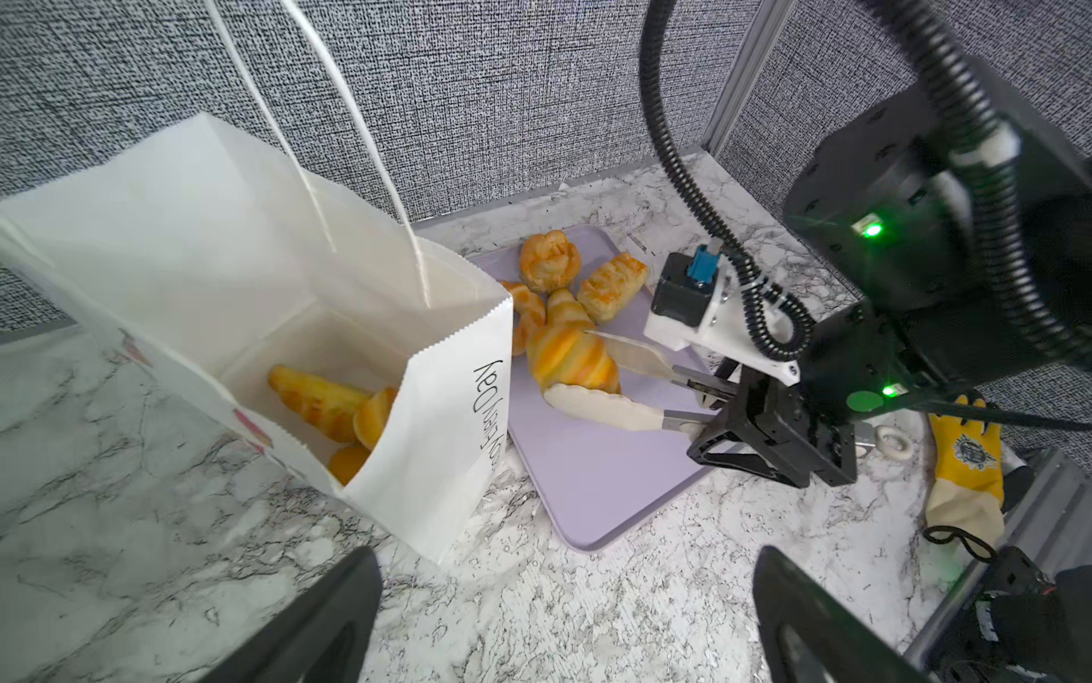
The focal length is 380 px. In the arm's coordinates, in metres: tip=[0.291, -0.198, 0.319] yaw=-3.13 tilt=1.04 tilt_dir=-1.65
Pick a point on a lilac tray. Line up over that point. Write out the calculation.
Lilac tray: pixel (590, 473)
Spot straight below the gripper: (505, 601)
Gap right in the picture ≈ 0.085 m
Gap up in the picture ≈ 0.112 m
Picture right, in the arm's axes = (cos(yaw), sin(yaw)) = (cos(-3.13), sin(-3.13)) = (-1.000, -0.012)
Picture up, in the arm's axes = (-sin(yaw), cos(yaw)) = (0.012, -1.000)
Move = gap right × picture right + gap up × picture up = 0.085 × (-1.000, -0.012) + 0.112 × (0.012, -1.000) = (-0.084, -0.113) m
Goal = tip + move = (0.291, -0.198) + (-0.084, -0.113) = (0.207, -0.311) m
Distance to move = √((-0.084)² + (-0.113)²) = 0.141 m
Lined up to begin with (within 0.02 m)? 0.141 ≥ 0.02, so no
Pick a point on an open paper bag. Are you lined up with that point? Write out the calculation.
Open paper bag: pixel (450, 414)
Spot straight below the gripper: (505, 601)
Gap right in the picture ≈ -0.045 m
Gap up in the picture ≈ 0.079 m
Picture right, in the arm's axes = (cos(yaw), sin(yaw)) = (cos(-3.13), sin(-3.13)) = (-1.000, -0.012)
Picture up, in the arm's axes = (-sin(yaw), cos(yaw)) = (0.012, -1.000)
Move = gap right × picture right + gap up × picture up = -0.045 × (-1.000, -0.012) + 0.079 × (0.012, -1.000) = (0.046, -0.078) m
Goal = tip + move = (0.291, -0.198) + (0.046, -0.078) = (0.337, -0.276) m
Distance to move = √(0.046² + (-0.078)²) = 0.091 m
Lined up (within 0.02 m)? 0.091 ≥ 0.02, so no
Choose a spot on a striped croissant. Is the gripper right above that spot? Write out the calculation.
Striped croissant: pixel (570, 359)
Spot straight below the gripper: (505, 601)
Gap right in the picture ≈ 0.033 m
Gap up in the picture ≈ 0.145 m
Picture right, in the arm's axes = (cos(yaw), sin(yaw)) = (cos(-3.13), sin(-3.13)) = (-1.000, -0.012)
Picture up, in the arm's axes = (-sin(yaw), cos(yaw)) = (0.012, -1.000)
Move = gap right × picture right + gap up × picture up = 0.033 × (-1.000, -0.012) + 0.145 × (0.012, -1.000) = (-0.031, -0.145) m
Goal = tip + move = (0.291, -0.198) + (-0.031, -0.145) = (0.260, -0.343) m
Distance to move = √((-0.031)² + (-0.145)²) = 0.148 m
Lined up (within 0.02 m)? 0.148 ≥ 0.02, so no
